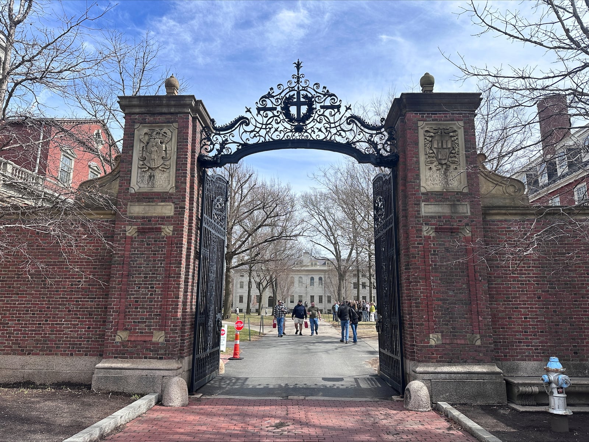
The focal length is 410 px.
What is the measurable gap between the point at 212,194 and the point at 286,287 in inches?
2354

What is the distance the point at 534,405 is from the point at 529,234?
9.51 ft

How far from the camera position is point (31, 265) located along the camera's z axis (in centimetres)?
814

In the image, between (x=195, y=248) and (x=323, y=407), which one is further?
(x=195, y=248)

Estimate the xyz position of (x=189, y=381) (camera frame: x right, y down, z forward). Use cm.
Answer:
(-203, 312, 802)

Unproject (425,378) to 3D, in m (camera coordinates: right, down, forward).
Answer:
(2.29, 2.75, 7.19)

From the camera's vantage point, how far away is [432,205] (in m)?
7.93

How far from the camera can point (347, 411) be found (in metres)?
6.84

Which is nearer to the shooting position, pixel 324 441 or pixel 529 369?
pixel 324 441

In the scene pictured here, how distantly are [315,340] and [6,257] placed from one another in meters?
13.5

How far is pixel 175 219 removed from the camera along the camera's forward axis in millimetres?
7996

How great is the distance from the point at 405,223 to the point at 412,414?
11.1 ft

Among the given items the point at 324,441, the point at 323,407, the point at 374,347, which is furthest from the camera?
the point at 374,347

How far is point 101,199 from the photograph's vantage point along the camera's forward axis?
26.1ft

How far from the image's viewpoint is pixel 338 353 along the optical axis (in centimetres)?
1427

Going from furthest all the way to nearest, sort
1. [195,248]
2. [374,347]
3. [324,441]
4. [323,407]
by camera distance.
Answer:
1. [374,347]
2. [195,248]
3. [323,407]
4. [324,441]

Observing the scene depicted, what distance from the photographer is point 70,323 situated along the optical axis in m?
7.94

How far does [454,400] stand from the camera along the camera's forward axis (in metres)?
7.08

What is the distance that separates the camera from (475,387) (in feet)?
23.3

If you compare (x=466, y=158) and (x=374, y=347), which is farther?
(x=374, y=347)

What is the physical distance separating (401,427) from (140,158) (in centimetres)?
669

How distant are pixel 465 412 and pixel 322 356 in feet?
24.5

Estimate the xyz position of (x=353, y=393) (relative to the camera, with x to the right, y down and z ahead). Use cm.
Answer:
(116, 342, 819)
